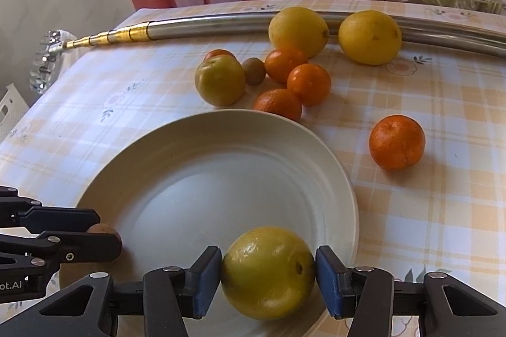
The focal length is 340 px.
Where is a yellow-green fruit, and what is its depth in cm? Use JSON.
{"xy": [268, 273], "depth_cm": 12.5}
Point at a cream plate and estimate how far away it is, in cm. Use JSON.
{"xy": [204, 176], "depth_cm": 24.5}
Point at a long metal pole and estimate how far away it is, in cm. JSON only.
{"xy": [484, 36], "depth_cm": 27.3}
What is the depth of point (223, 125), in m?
0.253
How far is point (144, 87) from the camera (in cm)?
36.1
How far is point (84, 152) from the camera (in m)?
0.310
